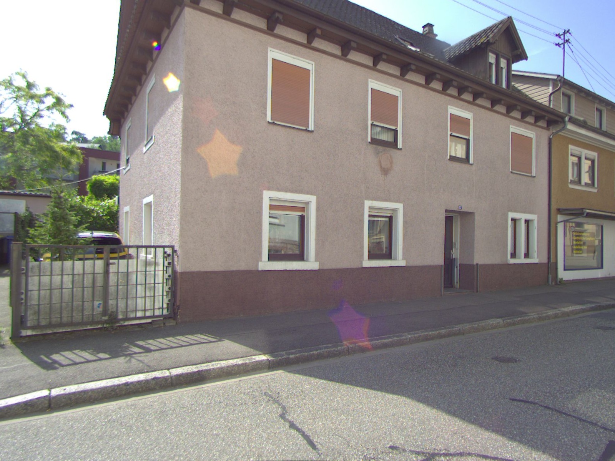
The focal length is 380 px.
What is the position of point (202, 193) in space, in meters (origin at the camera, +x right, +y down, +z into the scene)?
(-1.83, -0.63, 6.57)

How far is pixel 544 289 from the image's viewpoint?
1140 cm

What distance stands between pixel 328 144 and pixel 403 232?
9.54 feet

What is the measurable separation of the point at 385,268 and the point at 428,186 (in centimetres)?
244

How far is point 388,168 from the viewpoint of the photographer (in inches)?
355

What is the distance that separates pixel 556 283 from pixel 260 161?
10921mm

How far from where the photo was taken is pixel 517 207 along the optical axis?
39.9 feet

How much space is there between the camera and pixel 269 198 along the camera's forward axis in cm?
747

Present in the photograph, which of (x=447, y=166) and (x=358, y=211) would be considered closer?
(x=358, y=211)

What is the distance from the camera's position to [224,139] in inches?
267

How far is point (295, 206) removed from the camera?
7.86 metres

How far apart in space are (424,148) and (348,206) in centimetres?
288

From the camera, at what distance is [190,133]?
6464 mm

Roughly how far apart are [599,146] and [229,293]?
1635cm

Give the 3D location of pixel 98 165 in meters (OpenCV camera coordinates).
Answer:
(-23.38, -6.95, 41.82)

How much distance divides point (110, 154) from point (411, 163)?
4103 centimetres

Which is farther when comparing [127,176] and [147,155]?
[127,176]

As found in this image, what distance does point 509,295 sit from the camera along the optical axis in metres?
9.94

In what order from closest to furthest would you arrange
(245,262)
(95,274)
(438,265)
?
1. (95,274)
2. (245,262)
3. (438,265)

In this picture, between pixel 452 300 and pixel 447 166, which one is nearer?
pixel 452 300

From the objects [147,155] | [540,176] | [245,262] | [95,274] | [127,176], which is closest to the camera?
[95,274]

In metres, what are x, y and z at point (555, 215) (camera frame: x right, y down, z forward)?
(8.69, -0.50, 13.47)

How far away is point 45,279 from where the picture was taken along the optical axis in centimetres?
552
